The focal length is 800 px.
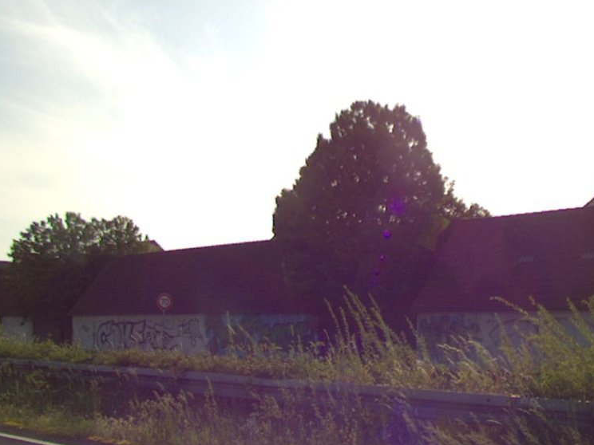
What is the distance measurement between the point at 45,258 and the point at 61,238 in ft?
6.14

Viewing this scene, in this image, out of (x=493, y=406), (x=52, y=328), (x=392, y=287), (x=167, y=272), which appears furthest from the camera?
(x=52, y=328)

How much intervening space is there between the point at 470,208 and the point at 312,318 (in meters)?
10.4

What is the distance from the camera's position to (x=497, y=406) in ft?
24.9

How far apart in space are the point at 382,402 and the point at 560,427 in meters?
1.86

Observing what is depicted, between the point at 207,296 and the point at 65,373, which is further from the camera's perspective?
the point at 207,296

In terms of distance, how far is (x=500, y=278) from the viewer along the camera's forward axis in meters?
31.2

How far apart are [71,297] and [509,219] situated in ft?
108

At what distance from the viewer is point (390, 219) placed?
3294cm

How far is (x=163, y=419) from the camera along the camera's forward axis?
9.74m

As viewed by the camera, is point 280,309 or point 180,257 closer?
point 280,309

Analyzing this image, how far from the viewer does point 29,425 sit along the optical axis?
1121cm

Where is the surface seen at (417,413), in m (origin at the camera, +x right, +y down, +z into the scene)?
(1.24, 1.90, 7.99)

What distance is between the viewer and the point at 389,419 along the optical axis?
873 cm

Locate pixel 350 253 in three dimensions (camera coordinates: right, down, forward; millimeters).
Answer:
(2255, 1237, 32508)

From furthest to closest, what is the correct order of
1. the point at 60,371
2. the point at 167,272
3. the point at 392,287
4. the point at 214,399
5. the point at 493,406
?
the point at 167,272 > the point at 392,287 > the point at 60,371 > the point at 214,399 > the point at 493,406

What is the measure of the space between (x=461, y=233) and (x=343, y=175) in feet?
19.9

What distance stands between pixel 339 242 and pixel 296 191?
4.32 m

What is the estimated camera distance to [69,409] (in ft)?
39.6

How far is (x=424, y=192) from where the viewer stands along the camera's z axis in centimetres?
3323

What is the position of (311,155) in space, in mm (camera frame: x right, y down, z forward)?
(707, -2768, 35077)

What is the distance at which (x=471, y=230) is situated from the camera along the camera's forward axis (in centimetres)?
3476
